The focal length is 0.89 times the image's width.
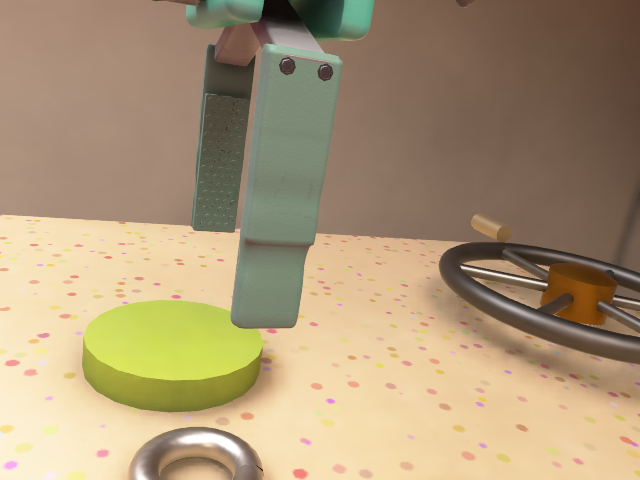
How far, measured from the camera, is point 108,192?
1.36 meters

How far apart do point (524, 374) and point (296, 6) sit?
0.36 meters

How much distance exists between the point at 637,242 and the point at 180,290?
1.83m

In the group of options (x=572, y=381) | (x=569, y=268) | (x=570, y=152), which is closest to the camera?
(x=572, y=381)

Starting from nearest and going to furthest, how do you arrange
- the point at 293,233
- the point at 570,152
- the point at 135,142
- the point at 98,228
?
the point at 293,233 → the point at 98,228 → the point at 135,142 → the point at 570,152

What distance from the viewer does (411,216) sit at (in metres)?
1.66

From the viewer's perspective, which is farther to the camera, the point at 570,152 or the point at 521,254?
the point at 570,152

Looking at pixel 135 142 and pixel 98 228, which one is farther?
pixel 135 142

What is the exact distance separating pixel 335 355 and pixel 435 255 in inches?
14.42

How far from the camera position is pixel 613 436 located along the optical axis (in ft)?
1.31

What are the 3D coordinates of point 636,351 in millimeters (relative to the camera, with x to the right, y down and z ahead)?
(246, 87, 443)

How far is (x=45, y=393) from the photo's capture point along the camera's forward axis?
0.34 metres

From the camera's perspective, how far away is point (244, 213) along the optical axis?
0.18m

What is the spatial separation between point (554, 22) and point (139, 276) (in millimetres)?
1501

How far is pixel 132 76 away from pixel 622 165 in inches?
59.90

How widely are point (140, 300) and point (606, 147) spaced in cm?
172.9

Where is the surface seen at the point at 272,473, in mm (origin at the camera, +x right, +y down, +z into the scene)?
(-26, 126, 308)

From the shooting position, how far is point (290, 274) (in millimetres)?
192

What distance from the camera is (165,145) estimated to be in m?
1.37

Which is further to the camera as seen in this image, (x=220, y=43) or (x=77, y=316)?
(x=77, y=316)

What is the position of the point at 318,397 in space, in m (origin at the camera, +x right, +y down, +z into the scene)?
(-0.001, 0.107, 0.388)

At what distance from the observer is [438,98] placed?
1566mm

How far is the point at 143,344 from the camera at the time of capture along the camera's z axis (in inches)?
14.53
